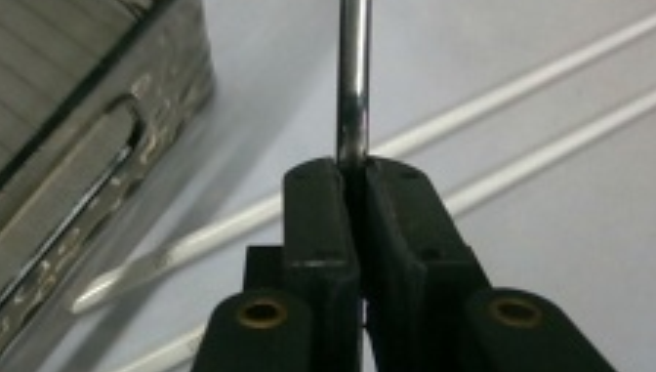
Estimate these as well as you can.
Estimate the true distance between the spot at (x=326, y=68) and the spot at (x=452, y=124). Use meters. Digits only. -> 0.046
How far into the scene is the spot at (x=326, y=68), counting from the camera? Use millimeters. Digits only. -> 213
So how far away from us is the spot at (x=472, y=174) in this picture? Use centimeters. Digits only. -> 20.8
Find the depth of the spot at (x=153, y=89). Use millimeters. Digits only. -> 155
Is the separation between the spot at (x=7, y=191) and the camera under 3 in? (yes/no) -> No.
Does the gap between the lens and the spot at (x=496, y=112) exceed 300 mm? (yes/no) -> No.
